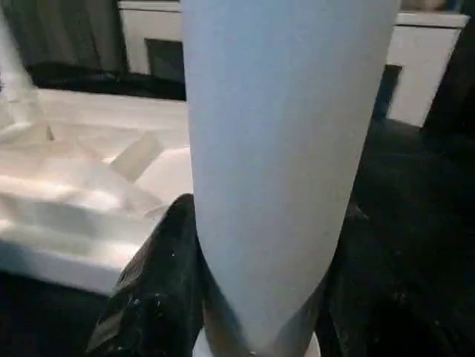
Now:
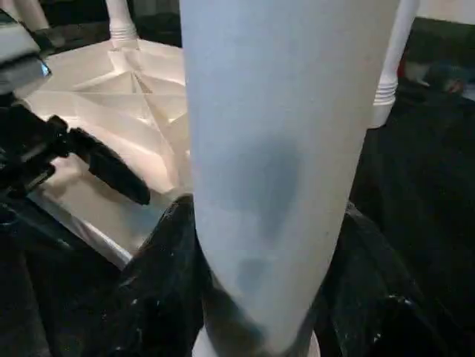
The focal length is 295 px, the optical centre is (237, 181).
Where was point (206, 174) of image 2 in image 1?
moved
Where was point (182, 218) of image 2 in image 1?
on the gripper
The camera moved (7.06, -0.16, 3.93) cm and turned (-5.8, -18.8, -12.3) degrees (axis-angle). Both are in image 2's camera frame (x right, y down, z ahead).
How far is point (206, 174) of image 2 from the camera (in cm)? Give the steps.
Same point in image 1: it moved, so can't triangulate
Depth: about 6.2 cm
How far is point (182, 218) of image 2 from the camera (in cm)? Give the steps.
Same point in image 1: it moves with the camera, so can't triangulate
Depth: about 7.5 cm
